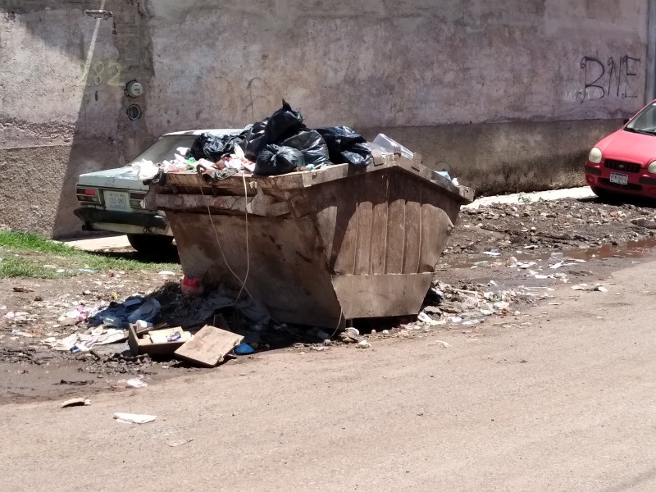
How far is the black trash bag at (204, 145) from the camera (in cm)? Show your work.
Opposite edges: (187, 152), (223, 152)
Physical size ≈ 28.8 cm
Apparent size = 223 − 187 = 36 px
Focal length ≈ 900 px
Distance = focal length × physical size / apparent size = 900 × 28.8 / 36 = 720.0 cm
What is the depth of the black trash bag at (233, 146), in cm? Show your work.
Opposite edges: (221, 141), (243, 141)
Physical size ≈ 17.6 cm
Apparent size = 243 − 221 = 22 px
Distance = focal length × physical size / apparent size = 900 × 17.6 / 22 = 720.0 cm
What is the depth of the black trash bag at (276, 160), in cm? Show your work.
Opposite edges: (255, 162), (303, 157)
Physical size ≈ 34.0 cm
Apparent size = √((303 − 255)² + (162 − 157)²) = 48 px
Distance = focal length × physical size / apparent size = 900 × 34.0 / 48 = 637.5 cm
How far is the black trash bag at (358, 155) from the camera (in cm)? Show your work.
Opposite edges: (341, 154), (371, 154)
Physical size ≈ 22.3 cm
Apparent size = 371 − 341 = 30 px
Distance = focal length × physical size / apparent size = 900 × 22.3 / 30 = 669.0 cm
